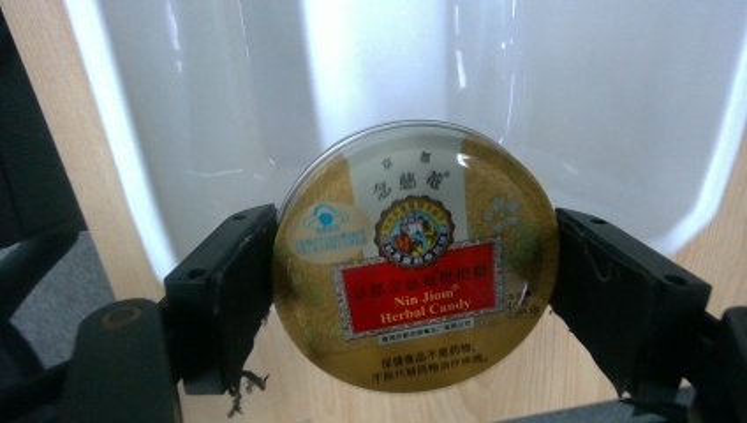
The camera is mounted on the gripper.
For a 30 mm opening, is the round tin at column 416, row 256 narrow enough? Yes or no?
No.

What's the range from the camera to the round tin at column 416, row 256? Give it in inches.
Around 3 in.

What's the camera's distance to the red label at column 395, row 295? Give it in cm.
About 9 cm from the camera.

